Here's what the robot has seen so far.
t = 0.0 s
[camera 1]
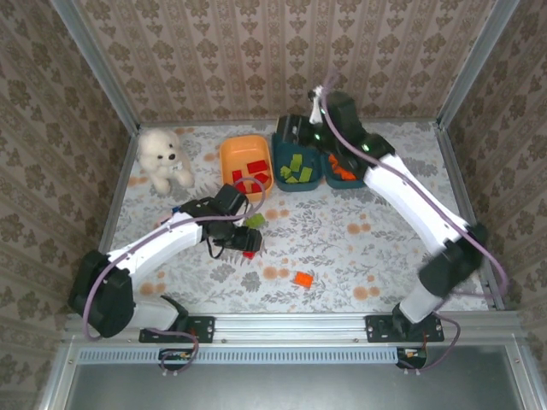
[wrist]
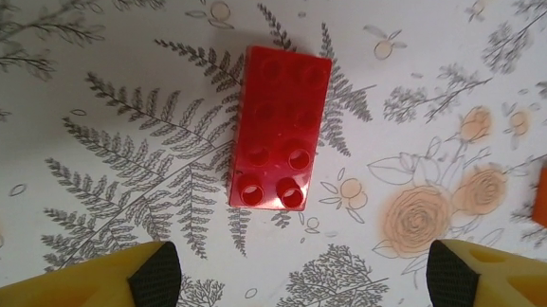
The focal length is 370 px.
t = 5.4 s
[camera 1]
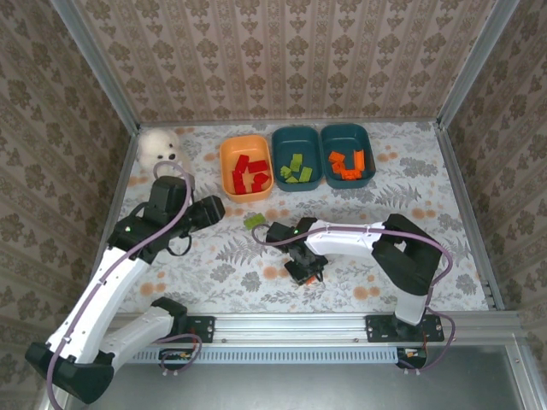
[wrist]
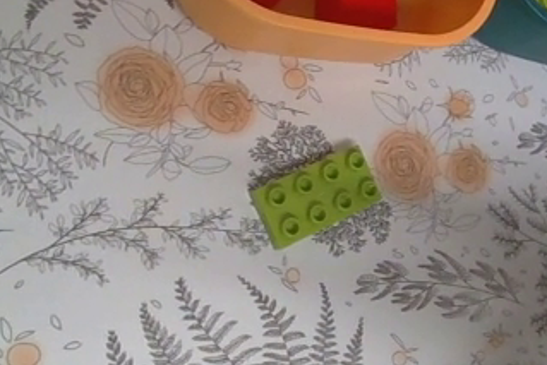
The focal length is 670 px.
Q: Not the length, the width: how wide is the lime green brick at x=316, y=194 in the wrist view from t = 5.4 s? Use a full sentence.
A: To fit around the lime green brick at x=316, y=194 in the wrist view from t = 5.4 s, the fingers should spread 1.3 inches.
